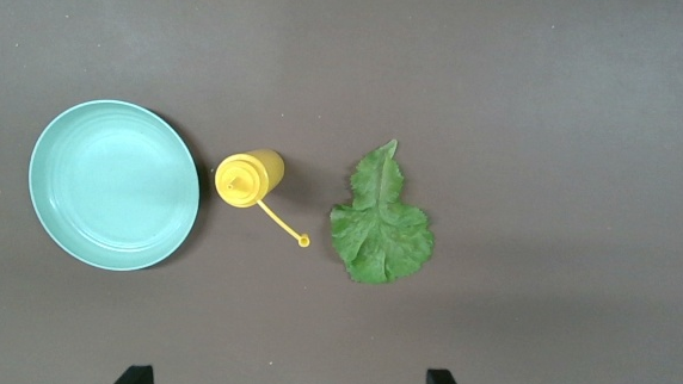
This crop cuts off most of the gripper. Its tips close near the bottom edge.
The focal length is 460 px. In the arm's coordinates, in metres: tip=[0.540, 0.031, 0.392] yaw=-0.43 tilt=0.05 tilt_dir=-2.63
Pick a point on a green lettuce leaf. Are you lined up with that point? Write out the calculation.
Green lettuce leaf: at (382, 235)
Where the gripper would land: (323, 207)
Gap right in the picture ≈ 0.070 m
Gap up in the picture ≈ -0.033 m
Picture right, in the arm's axes = (cos(yaw), sin(yaw)) = (cos(-0.43), sin(-0.43)) = (0.909, -0.417)
Picture up, in the arm's axes = (-sin(yaw), cos(yaw)) = (0.417, 0.909)
Move = gap right × picture right + gap up × picture up = 0.070 × (0.909, -0.417) + (-0.033) × (0.417, 0.909) = (0.050, -0.059) m
New position = tip + move = (0.540, 0.031) + (0.050, -0.059) = (0.590, -0.028) m
Distance to move = √(0.050² + (-0.059)²) = 0.077 m
Lined up (within 0.02 m)? 0.077 ≥ 0.02, so no
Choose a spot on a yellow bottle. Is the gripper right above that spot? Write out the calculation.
Yellow bottle: at (246, 175)
Where the gripper would land: (323, 207)
Gap right in the picture ≈ -0.061 m
Gap up in the picture ≈ 0.052 m
Picture right, in the arm's axes = (cos(yaw), sin(yaw)) = (cos(-0.43), sin(-0.43)) = (0.909, -0.417)
Picture up, in the arm's axes = (-sin(yaw), cos(yaw)) = (0.417, 0.909)
Move = gap right × picture right + gap up × picture up = -0.061 × (0.909, -0.417) + 0.052 × (0.417, 0.909) = (-0.034, 0.073) m
New position = tip + move = (0.540, 0.031) + (-0.034, 0.073) = (0.506, 0.104) m
Distance to move = √((-0.034)² + 0.073²) = 0.081 m
Lined up (within 0.02 m)? 0.081 ≥ 0.02, so no
